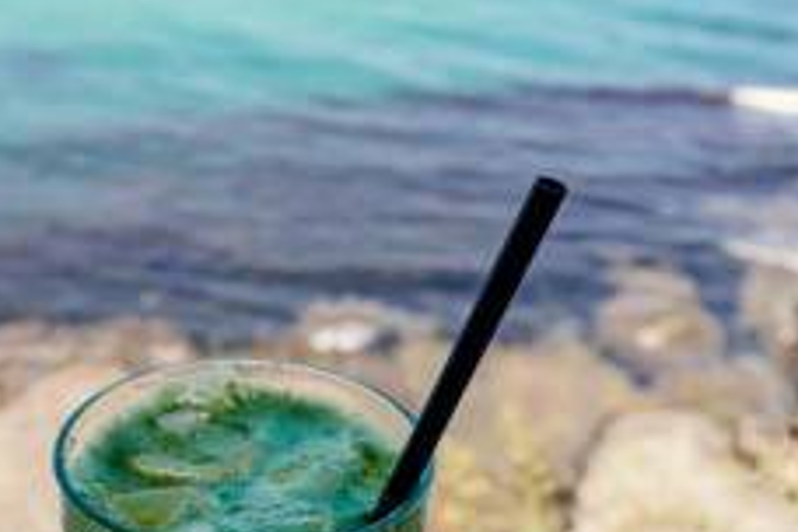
Prompt: Would you mind estimating how wide the black drinking straw is? Reply in plain English.
Response: About 0.6 centimetres, judging by the image.

Prompt: Estimate the distance between the camera and the black drinking straw. Reply in plain English.
Response: It's roughly 35.5 centimetres from the lens.

